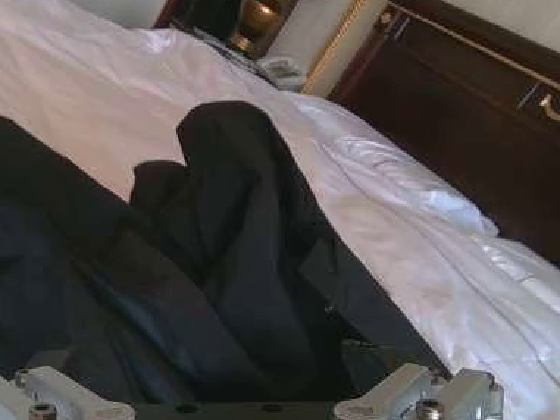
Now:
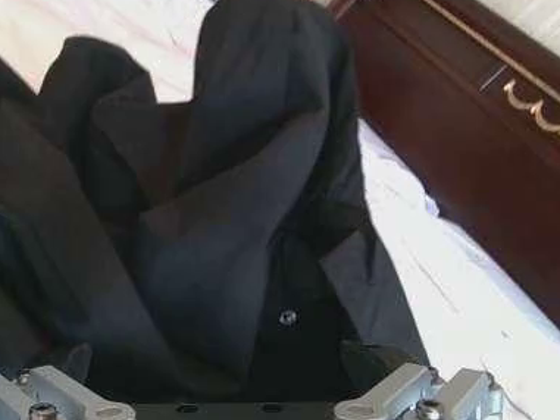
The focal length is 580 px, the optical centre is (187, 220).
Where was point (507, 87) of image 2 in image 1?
[544, 102]
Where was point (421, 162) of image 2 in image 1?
[474, 186]
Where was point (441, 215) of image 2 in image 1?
[501, 235]
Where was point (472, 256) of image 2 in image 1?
[534, 270]
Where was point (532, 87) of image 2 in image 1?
out of view
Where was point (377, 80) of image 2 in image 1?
[415, 114]
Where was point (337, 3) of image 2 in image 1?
[365, 49]
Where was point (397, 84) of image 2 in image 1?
[436, 115]
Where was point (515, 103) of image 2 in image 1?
[554, 116]
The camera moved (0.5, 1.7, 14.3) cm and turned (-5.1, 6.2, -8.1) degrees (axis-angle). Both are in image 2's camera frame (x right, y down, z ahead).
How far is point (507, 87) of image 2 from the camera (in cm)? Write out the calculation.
Match in image 1: (544, 102)
Lens distortion: small
With the camera's turn undone = (544, 102) rotated by (5.1, -6.2, 8.1) degrees = (484, 102)
Parallax in x = 484 - 507 = -23 px
Pixels from centre = 484 - 187 = 297 px
Depth = (focal length * move right - pixels from centre * move ahead) / parallax = (580 * 0.5 - 297 * 14.3) / (-23) = (290 - 4247.1) / (-23) = -3957.1 / (-23) = 172.0 cm
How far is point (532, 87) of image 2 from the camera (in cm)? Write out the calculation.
Match in image 1: out of view, so can't triangulate
Depth by eye: about 170.3 cm
